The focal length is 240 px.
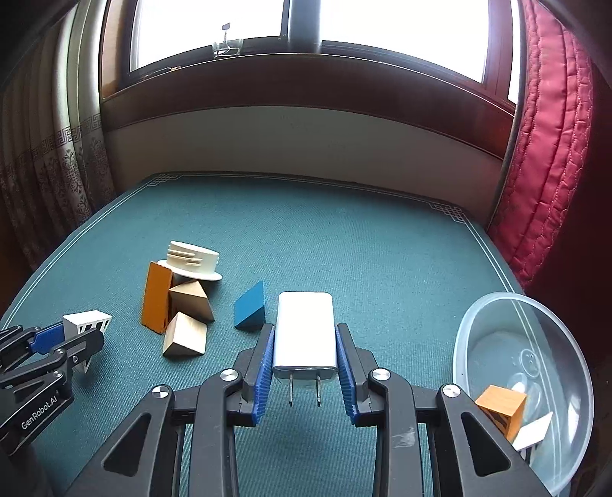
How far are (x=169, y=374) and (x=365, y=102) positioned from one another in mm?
482

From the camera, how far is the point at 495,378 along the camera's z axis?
148 millimetres

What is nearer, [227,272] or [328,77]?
[227,272]

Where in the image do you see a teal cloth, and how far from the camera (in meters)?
[363,245], 0.292 meters

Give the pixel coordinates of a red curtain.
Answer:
(551, 134)

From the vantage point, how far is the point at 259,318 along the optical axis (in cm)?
18.4

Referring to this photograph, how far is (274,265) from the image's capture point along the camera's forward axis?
0.822 ft

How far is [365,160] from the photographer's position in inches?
16.81

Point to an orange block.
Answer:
(499, 405)

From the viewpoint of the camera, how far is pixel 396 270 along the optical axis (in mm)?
258

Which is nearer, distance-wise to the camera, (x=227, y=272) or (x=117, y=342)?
(x=117, y=342)

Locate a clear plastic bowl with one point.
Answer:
[563,332]

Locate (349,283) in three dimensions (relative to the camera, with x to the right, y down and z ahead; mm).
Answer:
(42, 16, 237)

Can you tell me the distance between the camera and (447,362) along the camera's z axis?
0.168 m

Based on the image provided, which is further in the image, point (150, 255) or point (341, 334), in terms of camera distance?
point (150, 255)

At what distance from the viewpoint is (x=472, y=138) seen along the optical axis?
337 mm

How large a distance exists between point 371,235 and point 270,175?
26.5 centimetres

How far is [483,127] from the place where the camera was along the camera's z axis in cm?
31.2

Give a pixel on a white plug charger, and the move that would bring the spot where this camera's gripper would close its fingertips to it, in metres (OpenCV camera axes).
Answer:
(305, 333), offset (-0.002, -0.006, -0.022)

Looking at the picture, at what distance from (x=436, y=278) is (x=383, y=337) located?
0.391 ft

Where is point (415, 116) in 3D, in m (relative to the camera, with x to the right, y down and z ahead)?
(0.202, -0.285, 0.342)

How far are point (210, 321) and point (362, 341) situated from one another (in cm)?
13.1
